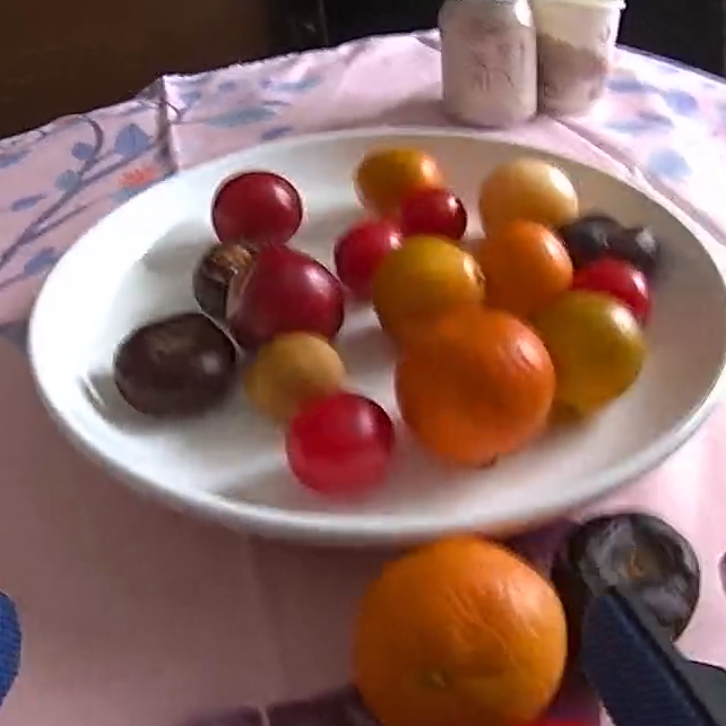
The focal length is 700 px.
Operator: Moving the white plate at (218, 465) toward the small orange at (457, 628): is that a move to the left or to the right in this view?
(A) left
(B) right
Robot: B
Operator: Tell me whether the dark fruit at (174, 368) has to head closer to the camera or farther from the camera to reach the small orange at (457, 628).
(A) farther
(B) closer
Robot: B
Operator: As the frame is displayed, does the small orange at (457, 628) sit down or up from the dark fruit at (174, 368)?
(A) up
(B) down
Robot: B
